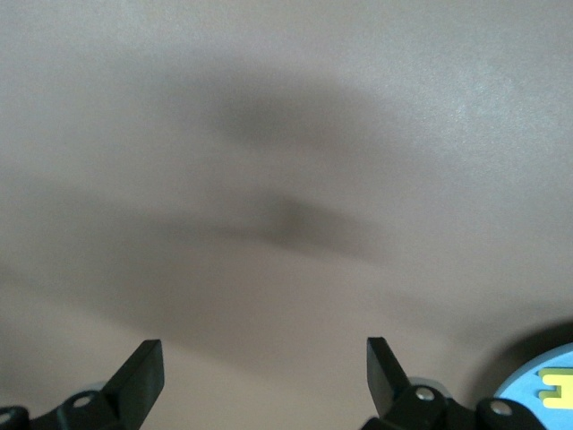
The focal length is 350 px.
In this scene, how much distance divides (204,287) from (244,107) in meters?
0.157

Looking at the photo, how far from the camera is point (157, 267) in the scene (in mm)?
309

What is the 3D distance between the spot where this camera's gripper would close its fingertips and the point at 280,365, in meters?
0.167

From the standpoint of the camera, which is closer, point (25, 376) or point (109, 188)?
point (109, 188)

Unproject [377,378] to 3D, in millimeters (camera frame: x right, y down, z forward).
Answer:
(34, 61, 131)

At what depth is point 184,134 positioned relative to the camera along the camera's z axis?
0.265 m

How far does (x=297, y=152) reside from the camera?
25.1cm

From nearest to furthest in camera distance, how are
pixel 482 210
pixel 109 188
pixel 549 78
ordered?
pixel 549 78 < pixel 482 210 < pixel 109 188

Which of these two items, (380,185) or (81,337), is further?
(81,337)

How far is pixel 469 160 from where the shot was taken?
22.8 centimetres

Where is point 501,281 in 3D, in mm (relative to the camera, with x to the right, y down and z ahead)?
(154, 47, 248)

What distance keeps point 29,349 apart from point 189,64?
361 mm

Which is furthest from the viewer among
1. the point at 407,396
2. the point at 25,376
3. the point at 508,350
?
the point at 25,376

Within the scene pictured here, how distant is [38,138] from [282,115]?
21.7cm

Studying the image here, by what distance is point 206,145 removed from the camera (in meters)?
0.264

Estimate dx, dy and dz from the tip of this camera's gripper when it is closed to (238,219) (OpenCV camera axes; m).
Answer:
(-0.029, -0.058, 0.113)

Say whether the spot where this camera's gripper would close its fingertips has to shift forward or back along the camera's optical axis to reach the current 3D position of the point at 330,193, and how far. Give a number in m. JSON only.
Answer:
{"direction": "forward", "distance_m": 0.091}

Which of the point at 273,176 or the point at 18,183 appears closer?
the point at 273,176

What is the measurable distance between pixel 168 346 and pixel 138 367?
0.232 m

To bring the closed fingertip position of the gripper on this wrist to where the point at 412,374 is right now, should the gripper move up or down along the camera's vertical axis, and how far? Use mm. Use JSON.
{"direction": "down", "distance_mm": 73}

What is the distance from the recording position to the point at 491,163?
0.226 metres

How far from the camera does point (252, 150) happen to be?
0.258 metres

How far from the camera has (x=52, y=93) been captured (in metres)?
0.279

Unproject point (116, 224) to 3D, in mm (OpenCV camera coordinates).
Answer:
(-152, 7, 305)

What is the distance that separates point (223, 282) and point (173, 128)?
5.24 inches

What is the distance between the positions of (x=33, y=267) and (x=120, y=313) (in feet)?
0.329

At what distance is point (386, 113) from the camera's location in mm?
230
